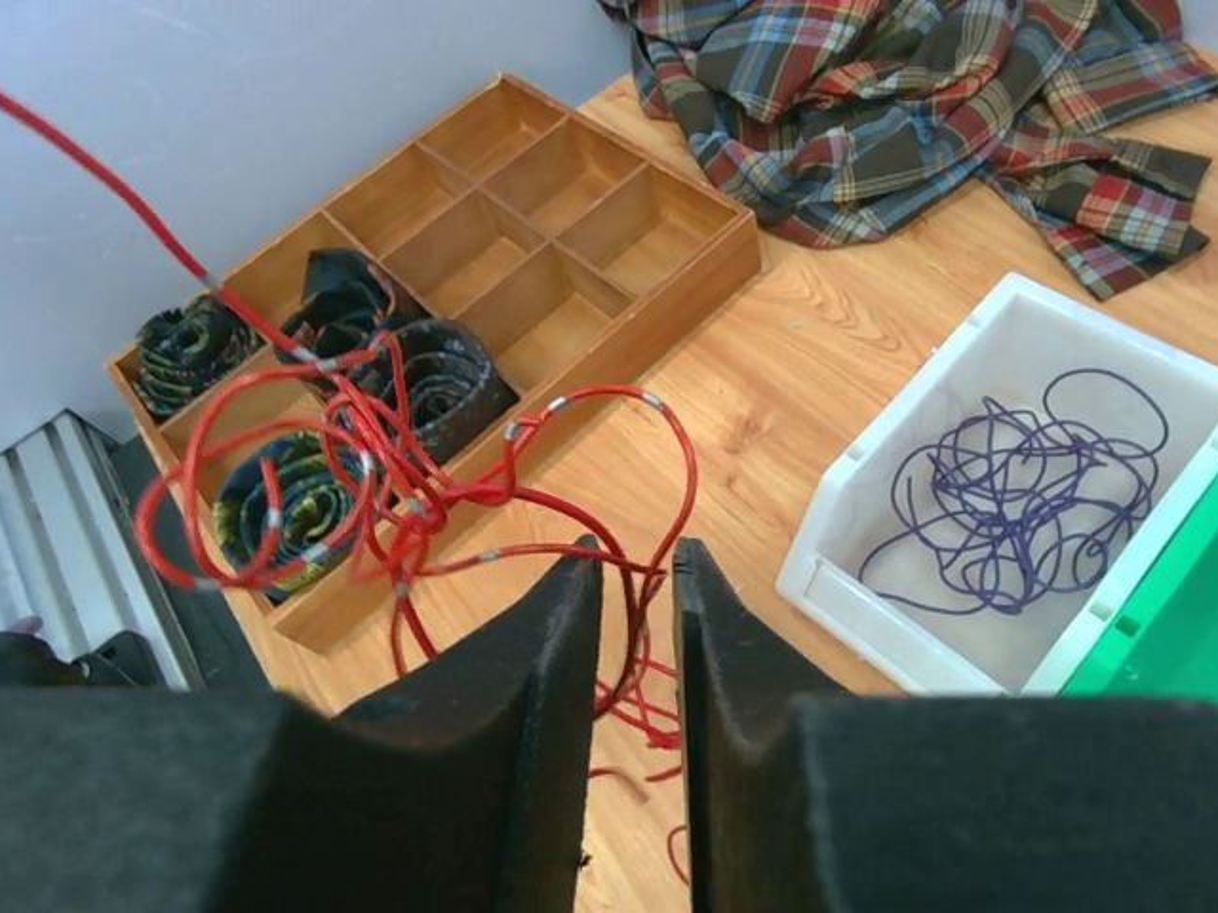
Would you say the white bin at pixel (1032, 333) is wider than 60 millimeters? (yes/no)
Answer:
Yes
